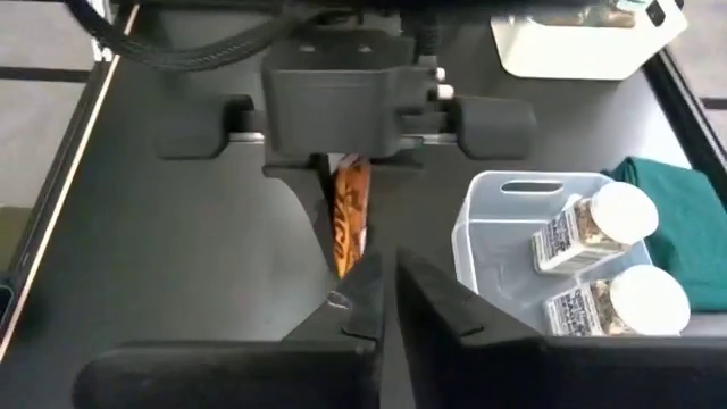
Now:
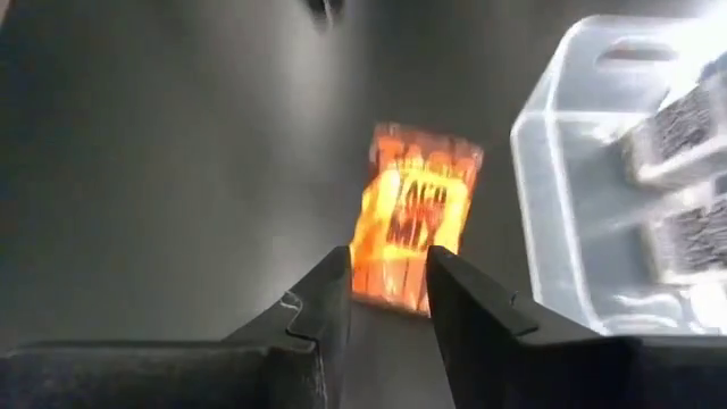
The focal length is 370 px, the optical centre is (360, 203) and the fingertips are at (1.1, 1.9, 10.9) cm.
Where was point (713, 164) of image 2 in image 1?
[578, 262]
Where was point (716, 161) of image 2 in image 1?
[579, 261]
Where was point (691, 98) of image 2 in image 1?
[561, 219]
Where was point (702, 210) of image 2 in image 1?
[570, 295]
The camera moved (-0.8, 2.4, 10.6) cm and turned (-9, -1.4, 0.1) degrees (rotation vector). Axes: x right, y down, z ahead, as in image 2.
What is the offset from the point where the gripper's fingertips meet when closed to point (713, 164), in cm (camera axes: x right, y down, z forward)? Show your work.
Match in image 1: (578, 262)
Lens distortion: small
With the camera's turn undone = (578, 262) rotated by (9, 1.4, -0.1) degrees = (588, 203)
Disparity in x = 588 − 713 = -125 px
Pixels from centre = 588 − 360 = 228 px
Depth = (focal length × move right − pixels from centre × move ahead) / disparity = (370 × (-0.8) − 228 × 10.6) / (-125) = (-296 − 2416.8) / (-125) = -2712.8 / (-125) = 21.7 cm
Right of the camera ≈ 21.0 cm
Down from the camera ≈ -2.3 cm
Offset = (right, down, depth) − fingertips = (21.0, -2.3, 21.7) − (1.1, 1.9, 10.9) = (19.9, -4.2, 10.8) cm
Is that point where the fingertips would close? no
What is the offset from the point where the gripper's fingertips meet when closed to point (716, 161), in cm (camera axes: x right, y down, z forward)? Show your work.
Match in image 1: (579, 261)
Lens distortion: small
With the camera's turn undone = (579, 261) rotated by (9, 1.4, -0.1) degrees = (589, 202)
Disparity in x = 589 − 716 = -127 px
Pixels from centre = 589 − 360 = 229 px
Depth = (focal length × move right − pixels from centre × move ahead) / disparity = (370 × (-0.8) − 229 × 10.6) / (-127) = (-296 − 2427.4) / (-127) = -2723.4 / (-127) = 21.4 cm
Right of the camera ≈ 20.9 cm
Down from the camera ≈ -2.4 cm
Offset = (right, down, depth) − fingertips = (20.9, -2.4, 21.4) − (1.1, 1.9, 10.9) = (19.8, -4.3, 10.5) cm
Is that point where the fingertips would close? no
